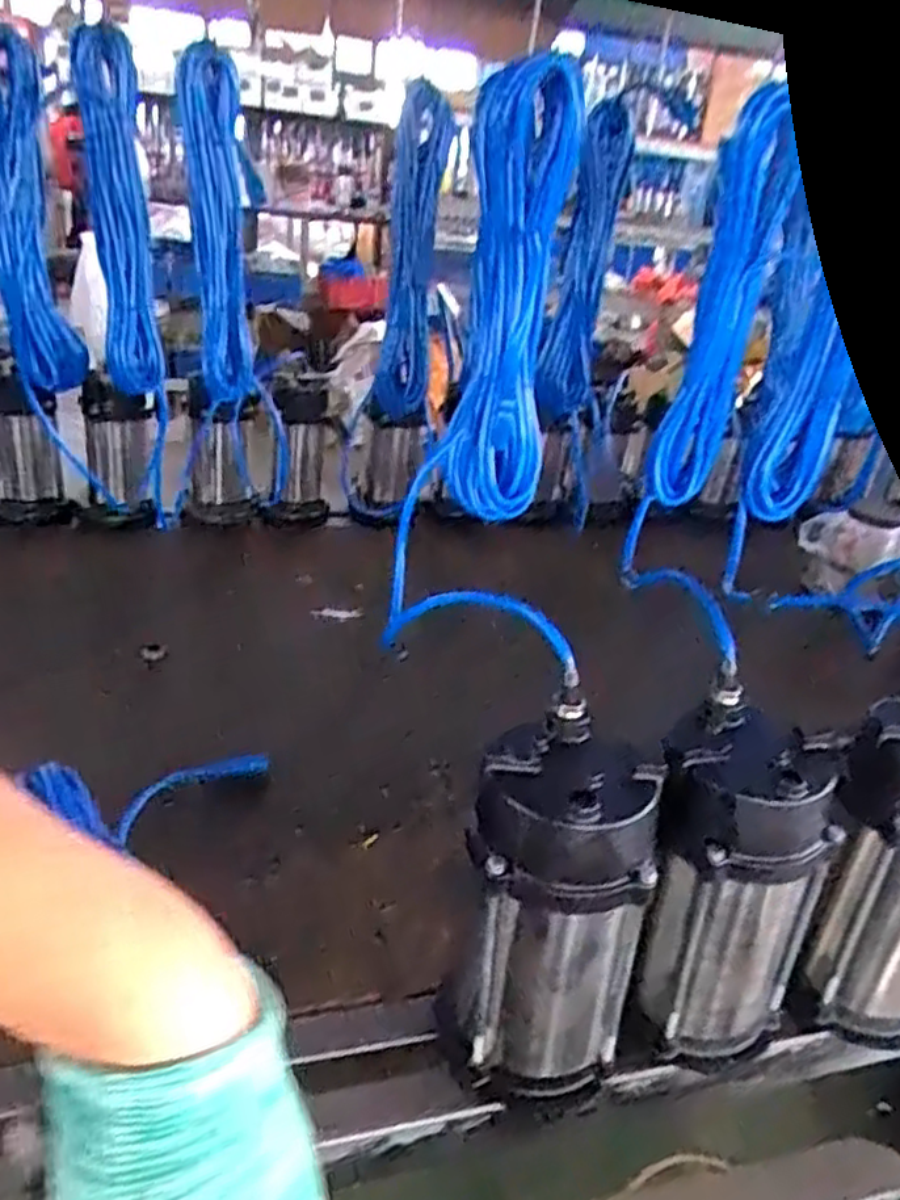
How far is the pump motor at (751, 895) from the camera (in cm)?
65.5
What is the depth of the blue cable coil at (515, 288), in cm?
74.8
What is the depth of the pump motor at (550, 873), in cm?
62.7
